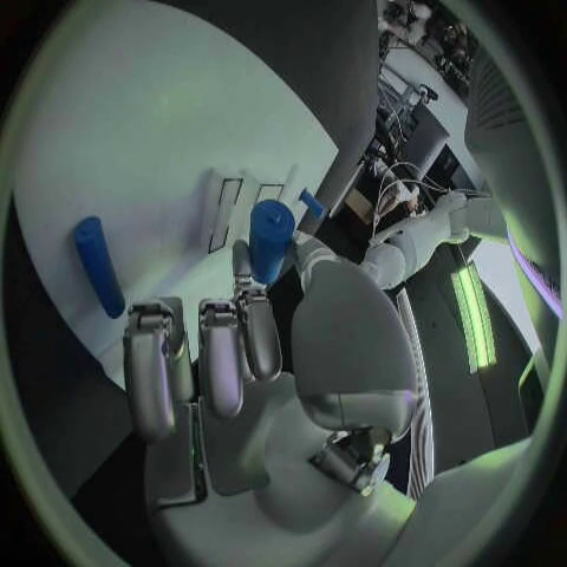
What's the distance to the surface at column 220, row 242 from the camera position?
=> 0.131 meters
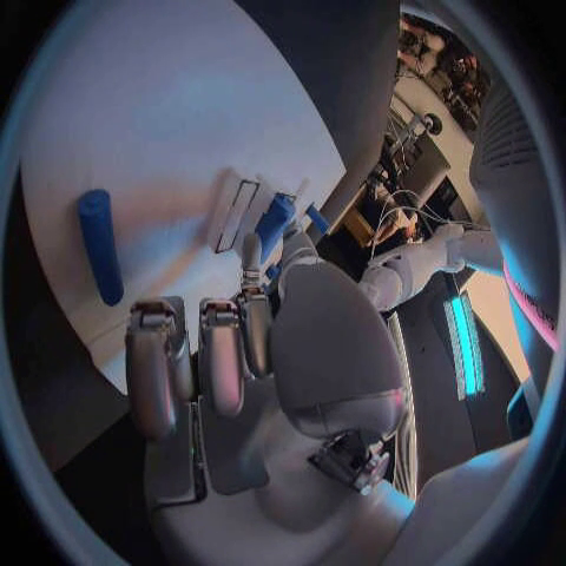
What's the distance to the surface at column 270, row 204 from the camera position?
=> 0.127 meters
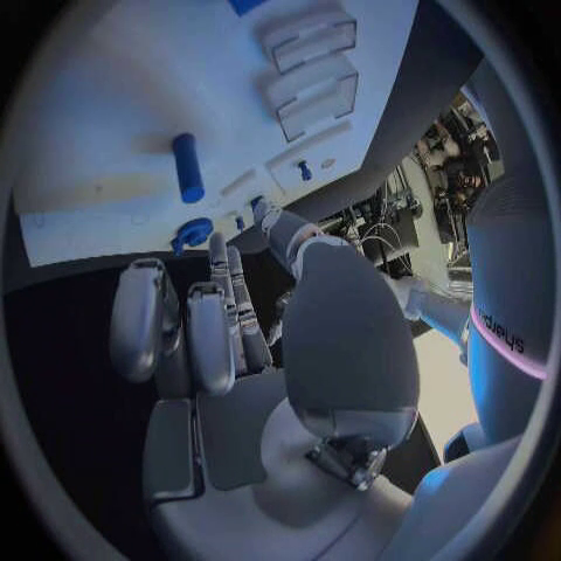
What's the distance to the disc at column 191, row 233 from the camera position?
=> 0.226 meters
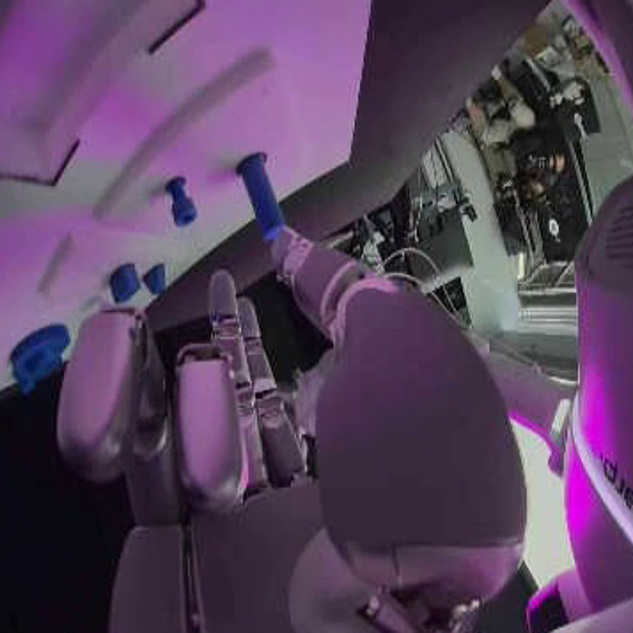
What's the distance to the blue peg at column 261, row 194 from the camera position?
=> 0.137 meters
